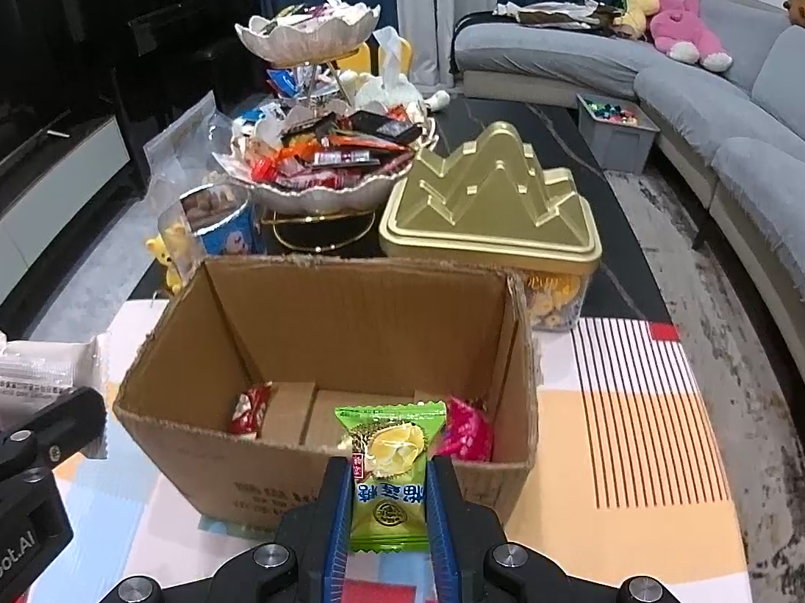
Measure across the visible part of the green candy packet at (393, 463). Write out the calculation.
Actual size: about 4.1 cm
Edges: (390, 406), (398, 550)
Apparent size = sqrt((398 - 390)^2 + (550 - 406)^2) = 144 px
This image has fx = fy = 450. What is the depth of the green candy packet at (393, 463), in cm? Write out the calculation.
Depth = focal length * actual size / apparent size = 450 * 4.1 / 144 = 12.8 cm
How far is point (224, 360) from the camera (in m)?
0.369
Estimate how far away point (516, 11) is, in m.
1.559
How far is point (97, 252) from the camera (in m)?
1.403
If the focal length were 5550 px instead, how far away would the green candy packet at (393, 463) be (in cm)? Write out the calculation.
Depth = focal length * actual size / apparent size = 5550 * 4.1 / 144 = 158.0 cm
